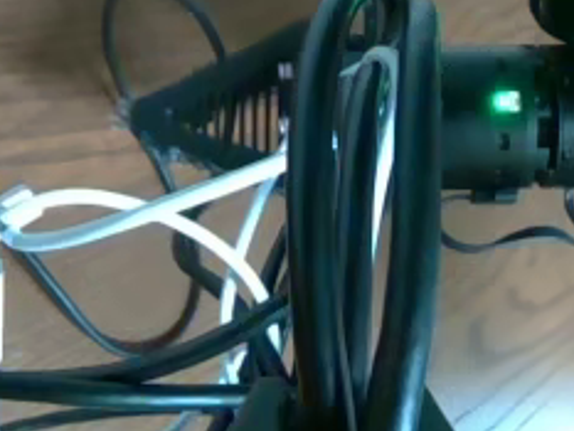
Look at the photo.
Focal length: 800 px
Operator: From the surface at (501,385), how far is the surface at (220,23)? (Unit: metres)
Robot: 0.347
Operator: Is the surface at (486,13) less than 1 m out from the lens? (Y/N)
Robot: Y
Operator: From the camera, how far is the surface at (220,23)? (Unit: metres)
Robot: 0.495
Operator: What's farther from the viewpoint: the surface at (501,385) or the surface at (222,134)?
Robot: surface at (501,385)
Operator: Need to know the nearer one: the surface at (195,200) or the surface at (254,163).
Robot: surface at (195,200)
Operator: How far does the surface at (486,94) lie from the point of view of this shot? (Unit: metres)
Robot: 0.281
